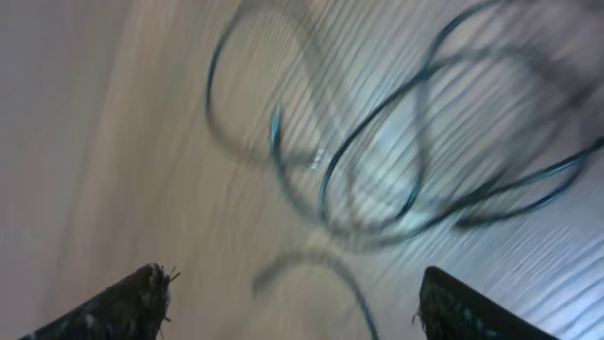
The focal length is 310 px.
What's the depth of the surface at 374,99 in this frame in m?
0.27 m.
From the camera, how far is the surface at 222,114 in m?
0.35 m.
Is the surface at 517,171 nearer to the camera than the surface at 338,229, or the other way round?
The surface at 517,171.
